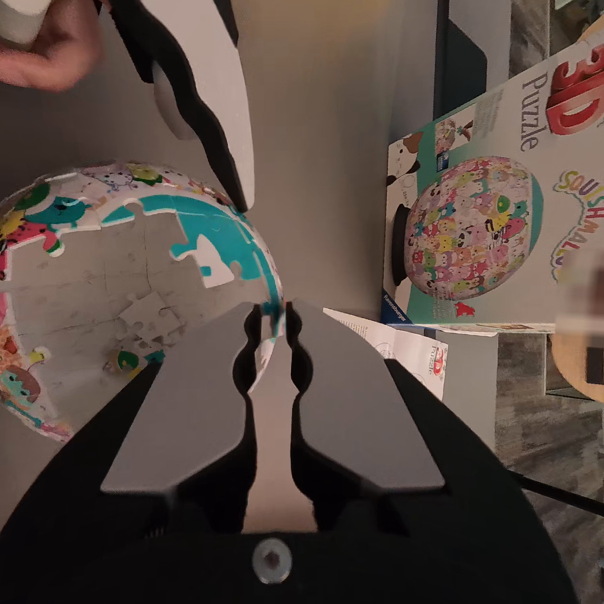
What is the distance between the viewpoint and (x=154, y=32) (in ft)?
0.377

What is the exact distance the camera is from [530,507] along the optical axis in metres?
0.062

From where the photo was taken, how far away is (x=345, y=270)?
33.5 centimetres

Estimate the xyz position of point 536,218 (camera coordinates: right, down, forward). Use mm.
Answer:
(165, -58, 260)

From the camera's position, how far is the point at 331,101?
0.334m

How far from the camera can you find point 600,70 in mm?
244

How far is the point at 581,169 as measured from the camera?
0.244 metres

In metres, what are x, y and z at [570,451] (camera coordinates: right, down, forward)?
(2.005, 1.146, 2.648)

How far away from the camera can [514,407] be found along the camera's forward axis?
2121 millimetres

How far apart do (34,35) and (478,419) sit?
0.555 meters

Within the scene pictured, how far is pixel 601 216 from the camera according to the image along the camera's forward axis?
233mm

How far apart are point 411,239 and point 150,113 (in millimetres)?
246

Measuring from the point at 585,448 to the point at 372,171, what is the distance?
3561 millimetres

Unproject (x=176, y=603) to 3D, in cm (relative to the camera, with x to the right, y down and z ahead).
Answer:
(-1.7, 4.1, 4.2)

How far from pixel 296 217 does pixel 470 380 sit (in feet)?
1.091

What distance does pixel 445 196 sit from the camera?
32.1 centimetres

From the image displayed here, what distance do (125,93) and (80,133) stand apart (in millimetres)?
42
